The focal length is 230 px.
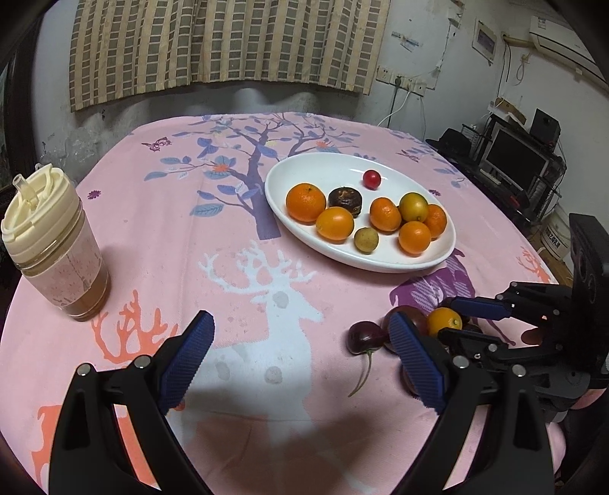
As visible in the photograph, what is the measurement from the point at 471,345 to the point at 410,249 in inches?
5.23

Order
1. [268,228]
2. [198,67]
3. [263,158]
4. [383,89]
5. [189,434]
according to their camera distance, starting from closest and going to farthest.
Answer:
[189,434]
[268,228]
[263,158]
[198,67]
[383,89]

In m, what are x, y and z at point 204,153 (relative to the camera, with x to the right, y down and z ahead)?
(-0.176, -0.176, 0.373)

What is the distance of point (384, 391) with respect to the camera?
5.84 inches

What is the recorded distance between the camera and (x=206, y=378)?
0.138 meters

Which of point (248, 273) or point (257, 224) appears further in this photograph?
point (257, 224)

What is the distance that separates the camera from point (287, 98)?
928mm

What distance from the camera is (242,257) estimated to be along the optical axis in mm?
223

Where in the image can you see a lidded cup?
(53, 243)

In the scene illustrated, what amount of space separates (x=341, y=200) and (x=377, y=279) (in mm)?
105

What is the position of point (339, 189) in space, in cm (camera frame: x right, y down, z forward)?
(4.8, -7.7, 28.6)

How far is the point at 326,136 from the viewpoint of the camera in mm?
503

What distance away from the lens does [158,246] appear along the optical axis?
0.212 m

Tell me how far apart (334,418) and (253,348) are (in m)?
0.079

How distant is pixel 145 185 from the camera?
282 millimetres

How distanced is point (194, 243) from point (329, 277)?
5.54 inches

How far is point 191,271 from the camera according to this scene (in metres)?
0.200

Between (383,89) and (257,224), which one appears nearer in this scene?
(257,224)
